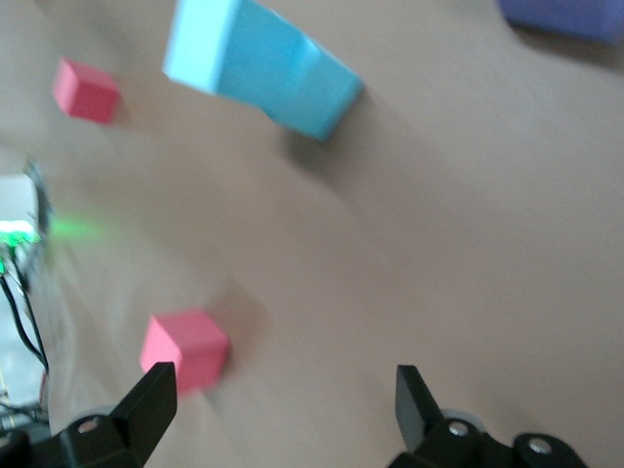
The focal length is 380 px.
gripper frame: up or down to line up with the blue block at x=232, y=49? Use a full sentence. In gripper coordinates, the vertical direction toward the blue block at x=232, y=49 is up.
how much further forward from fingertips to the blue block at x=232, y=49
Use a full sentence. Ignoring sideways offset, the blue block at x=232, y=49 is ahead of the fingertips along the gripper's pointing direction by 83mm.
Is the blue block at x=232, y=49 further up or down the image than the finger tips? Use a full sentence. In the image, the blue block at x=232, y=49 appears further up.
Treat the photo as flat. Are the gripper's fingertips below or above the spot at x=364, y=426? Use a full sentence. In the photo, the gripper's fingertips are above the spot at x=364, y=426.
